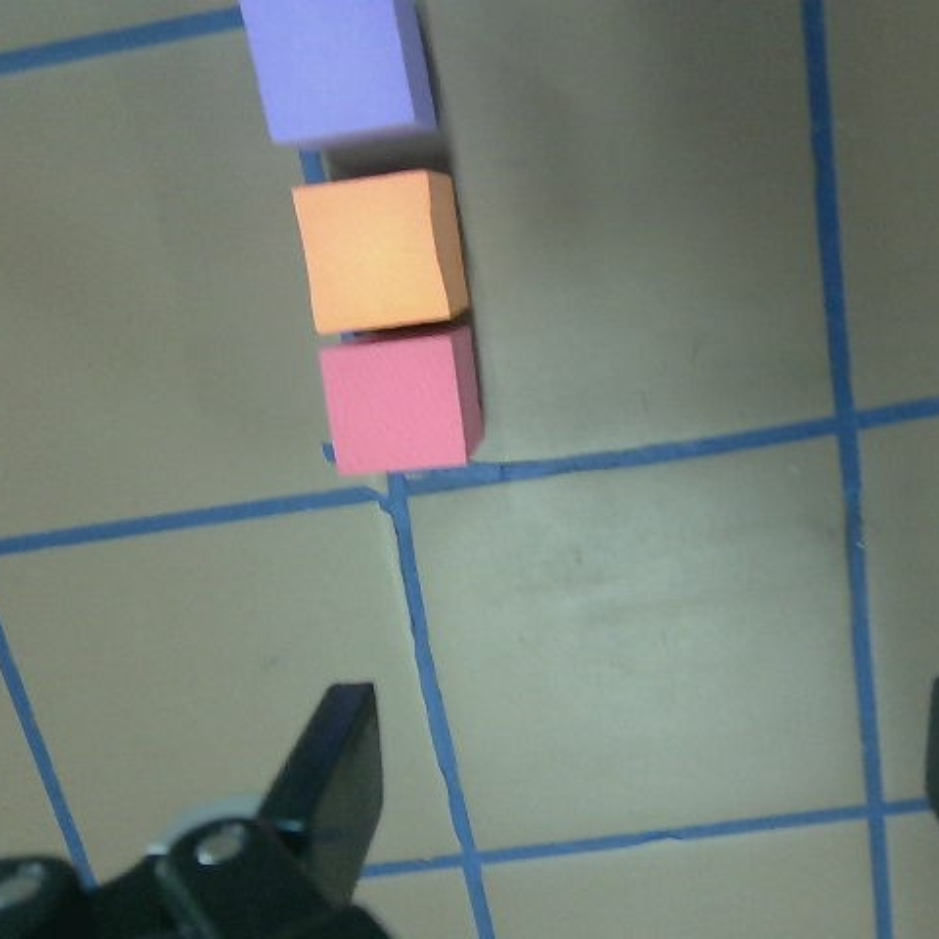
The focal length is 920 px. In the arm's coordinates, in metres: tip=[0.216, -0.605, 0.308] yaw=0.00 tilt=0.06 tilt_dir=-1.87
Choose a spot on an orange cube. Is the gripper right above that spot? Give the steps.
Orange cube: pixel (384, 255)
Spot straight below the gripper: (636, 382)
Gap right in the picture: about -0.106 m
Gap up in the picture: about 0.066 m
Picture right, in the arm's axes = (cos(yaw), sin(yaw)) = (cos(0.00), sin(0.00)) = (1.000, 0.000)
Picture up, in the arm's axes = (-sin(yaw), cos(yaw)) = (0.000, 1.000)
Move = gap right * picture right + gap up * picture up = -0.106 * (1.000, 0.000) + 0.066 * (0.000, 1.000) = (-0.106, 0.066) m
Target = tip + move = (0.216, -0.605) + (-0.106, 0.066) = (0.110, -0.539) m
Distance to move = sqrt((-0.106)^2 + 0.066^2) = 0.125 m
Lined up (within 0.02 m)? 0.125 >= 0.02, so no
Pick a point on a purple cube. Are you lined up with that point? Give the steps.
Purple cube: pixel (341, 63)
Spot straight below the gripper: (636, 382)
Gap right in the picture: about -0.116 m
Gap up in the picture: about 0.140 m
Picture right, in the arm's axes = (cos(yaw), sin(yaw)) = (cos(0.00), sin(0.00)) = (1.000, 0.000)
Picture up, in the arm's axes = (-sin(yaw), cos(yaw)) = (0.000, 1.000)
Move = gap right * picture right + gap up * picture up = -0.116 * (1.000, 0.000) + 0.140 * (0.000, 1.000) = (-0.116, 0.140) m
Target = tip + move = (0.216, -0.605) + (-0.116, 0.140) = (0.100, -0.465) m
Distance to move = sqrt((-0.116)^2 + 0.140^2) = 0.182 m
Lined up (within 0.02 m)? 0.182 >= 0.02, so no
